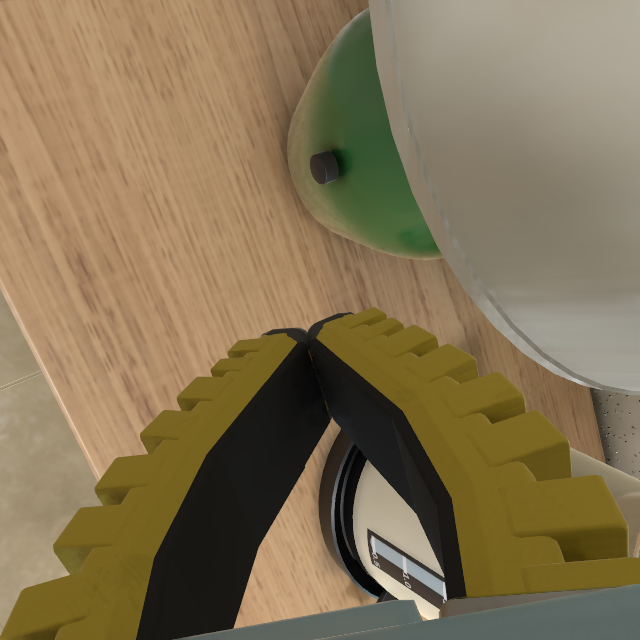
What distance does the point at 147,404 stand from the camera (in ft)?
1.086

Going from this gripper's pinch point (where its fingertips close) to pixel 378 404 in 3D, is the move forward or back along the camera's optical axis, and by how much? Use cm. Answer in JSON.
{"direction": "back", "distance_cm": 4.1}

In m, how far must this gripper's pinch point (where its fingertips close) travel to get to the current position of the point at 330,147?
0.170

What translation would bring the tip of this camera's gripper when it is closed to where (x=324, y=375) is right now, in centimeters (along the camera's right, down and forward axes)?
(0.1, 0.0, -1.1)

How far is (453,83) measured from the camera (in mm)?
122

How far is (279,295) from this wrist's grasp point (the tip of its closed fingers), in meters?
0.231

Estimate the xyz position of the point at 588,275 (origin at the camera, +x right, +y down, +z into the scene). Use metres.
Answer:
(0.065, -0.011, 0.126)

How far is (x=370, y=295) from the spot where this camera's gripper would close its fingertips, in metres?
0.267

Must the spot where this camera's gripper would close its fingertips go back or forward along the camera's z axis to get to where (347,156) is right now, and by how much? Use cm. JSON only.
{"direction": "forward", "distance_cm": 12.7}

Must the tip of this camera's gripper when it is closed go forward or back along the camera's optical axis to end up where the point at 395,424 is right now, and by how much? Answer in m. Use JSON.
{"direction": "back", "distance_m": 0.047}

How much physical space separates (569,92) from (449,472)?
0.079m

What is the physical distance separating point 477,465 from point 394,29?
0.110m

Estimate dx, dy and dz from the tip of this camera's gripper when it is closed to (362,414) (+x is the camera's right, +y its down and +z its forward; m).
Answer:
(0.009, 0.006, -0.029)

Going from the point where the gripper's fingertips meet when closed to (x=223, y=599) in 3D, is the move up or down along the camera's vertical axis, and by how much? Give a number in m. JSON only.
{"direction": "down", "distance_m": 0.035}

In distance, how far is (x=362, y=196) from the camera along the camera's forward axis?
0.274 metres

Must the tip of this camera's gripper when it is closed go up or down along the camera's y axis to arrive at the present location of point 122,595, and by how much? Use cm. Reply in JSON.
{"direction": "down", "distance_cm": 2.4}

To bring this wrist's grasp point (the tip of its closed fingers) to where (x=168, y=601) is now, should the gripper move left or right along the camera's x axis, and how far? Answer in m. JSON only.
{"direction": "left", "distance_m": 0.022}

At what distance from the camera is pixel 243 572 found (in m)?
0.100

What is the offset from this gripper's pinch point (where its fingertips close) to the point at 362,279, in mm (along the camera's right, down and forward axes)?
(32, -45, 258)

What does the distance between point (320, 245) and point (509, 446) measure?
1.025 feet
